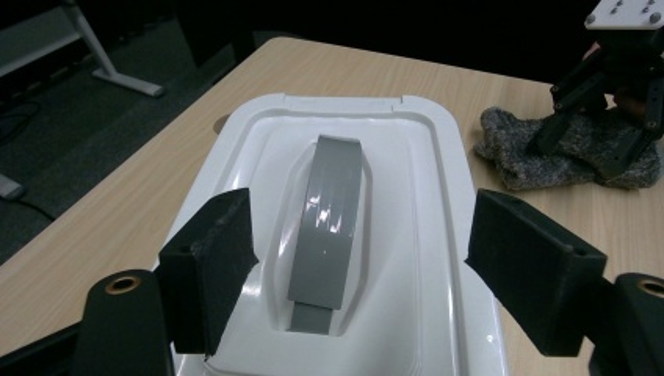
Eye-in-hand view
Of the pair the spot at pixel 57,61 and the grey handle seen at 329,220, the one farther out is the spot at pixel 57,61.
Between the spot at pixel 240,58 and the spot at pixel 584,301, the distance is 186.5cm.
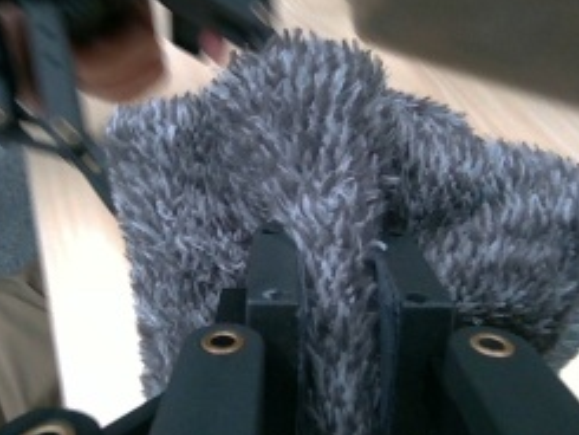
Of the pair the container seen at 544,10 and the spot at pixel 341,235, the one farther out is the container seen at 544,10.
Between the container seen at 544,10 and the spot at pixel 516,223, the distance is 23.6cm.
